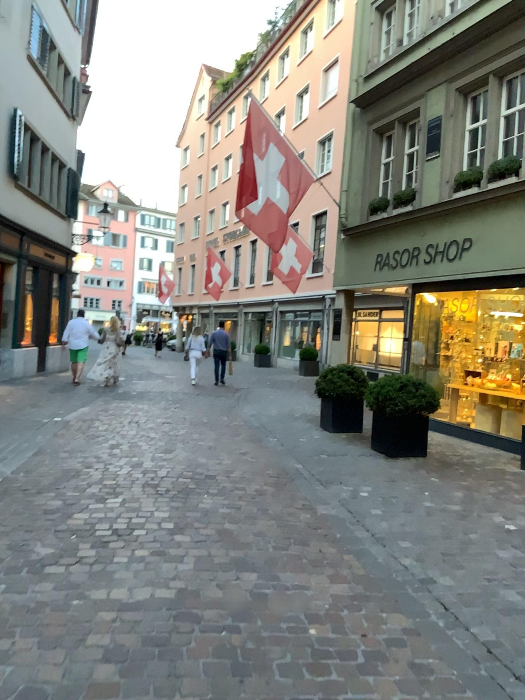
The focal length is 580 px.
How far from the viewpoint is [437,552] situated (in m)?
3.84

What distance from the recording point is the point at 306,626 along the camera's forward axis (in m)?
2.71

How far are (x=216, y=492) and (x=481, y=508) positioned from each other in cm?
217

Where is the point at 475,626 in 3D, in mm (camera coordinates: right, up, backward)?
(1051, -1391, -2865)

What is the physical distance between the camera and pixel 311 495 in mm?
4867

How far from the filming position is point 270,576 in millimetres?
3209

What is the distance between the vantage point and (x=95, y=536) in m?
3.63

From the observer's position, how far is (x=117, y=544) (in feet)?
11.5

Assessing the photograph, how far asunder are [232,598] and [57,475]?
8.53ft

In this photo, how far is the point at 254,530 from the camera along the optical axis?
12.9ft

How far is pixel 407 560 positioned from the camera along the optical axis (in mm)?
3676

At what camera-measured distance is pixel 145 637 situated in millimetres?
2465

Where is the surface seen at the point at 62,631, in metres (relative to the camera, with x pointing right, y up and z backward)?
(-0.84, -1.22, -2.46)

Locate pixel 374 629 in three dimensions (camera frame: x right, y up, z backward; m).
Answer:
(0.53, -1.35, -2.75)
